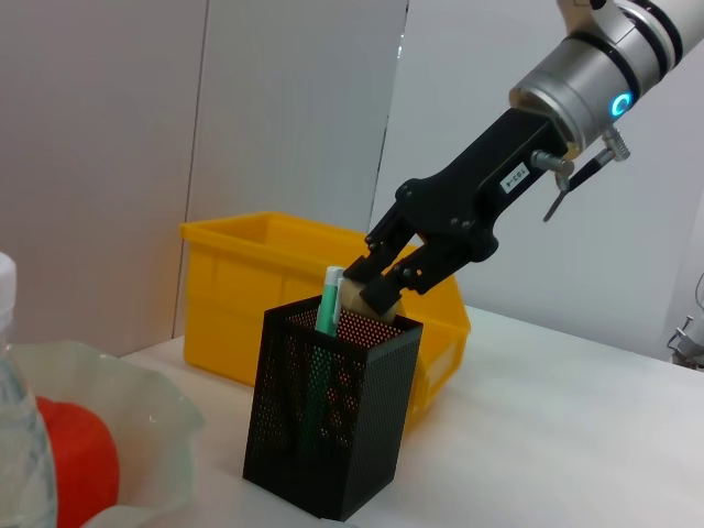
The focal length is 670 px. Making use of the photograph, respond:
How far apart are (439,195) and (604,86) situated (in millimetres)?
110

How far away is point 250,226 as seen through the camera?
61.3 centimetres

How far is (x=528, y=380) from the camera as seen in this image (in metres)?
0.661

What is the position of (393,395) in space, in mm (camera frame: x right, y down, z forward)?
(29, 78, 404)

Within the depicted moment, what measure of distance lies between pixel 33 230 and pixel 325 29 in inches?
15.64

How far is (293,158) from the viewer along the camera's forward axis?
0.726m

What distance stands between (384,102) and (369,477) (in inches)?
23.81

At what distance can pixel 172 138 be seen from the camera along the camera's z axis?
547 millimetres

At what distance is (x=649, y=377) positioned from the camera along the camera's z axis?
28.52 inches

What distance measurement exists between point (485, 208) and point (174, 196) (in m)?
0.290

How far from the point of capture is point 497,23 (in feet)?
2.775

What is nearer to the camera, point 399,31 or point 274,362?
point 274,362

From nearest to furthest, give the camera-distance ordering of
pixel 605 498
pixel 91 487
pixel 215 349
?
1. pixel 91 487
2. pixel 605 498
3. pixel 215 349

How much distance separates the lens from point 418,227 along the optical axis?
39.5 centimetres

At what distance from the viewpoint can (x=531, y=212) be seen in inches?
34.28

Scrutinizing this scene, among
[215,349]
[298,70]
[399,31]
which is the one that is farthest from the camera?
[399,31]

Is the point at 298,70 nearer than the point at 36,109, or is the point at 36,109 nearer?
the point at 36,109

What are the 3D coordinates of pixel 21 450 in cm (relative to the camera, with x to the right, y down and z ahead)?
(-9.2, 5.2, 19.2)

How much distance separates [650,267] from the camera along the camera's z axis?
2.720ft

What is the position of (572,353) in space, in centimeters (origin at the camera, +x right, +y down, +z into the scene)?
(25.9, 9.9, 76.4)

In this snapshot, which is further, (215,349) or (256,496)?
(215,349)

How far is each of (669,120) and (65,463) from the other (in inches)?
29.34

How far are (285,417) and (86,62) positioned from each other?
27.2 cm
